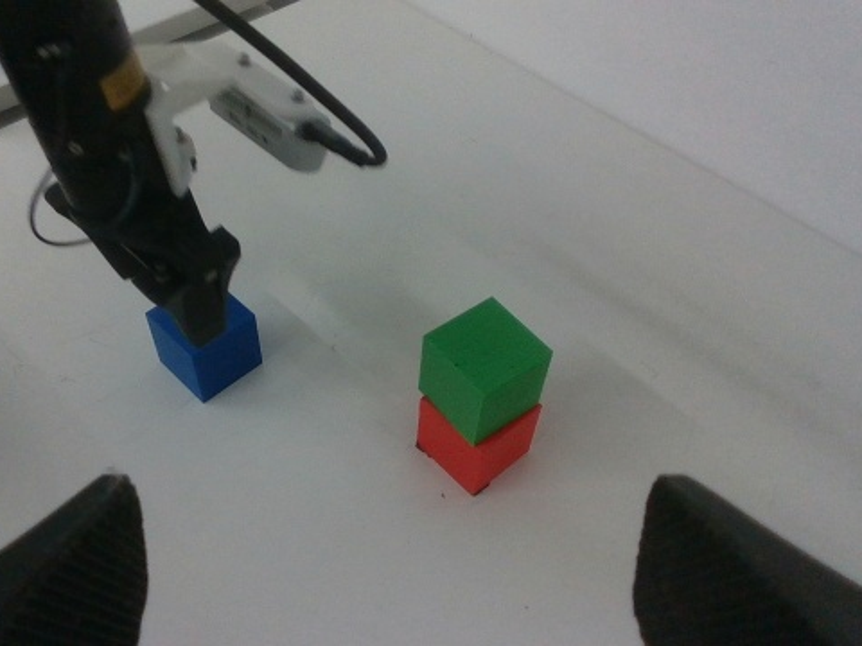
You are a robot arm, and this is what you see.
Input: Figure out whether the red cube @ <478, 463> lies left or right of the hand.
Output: right
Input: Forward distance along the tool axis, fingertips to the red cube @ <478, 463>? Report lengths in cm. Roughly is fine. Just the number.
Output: 30
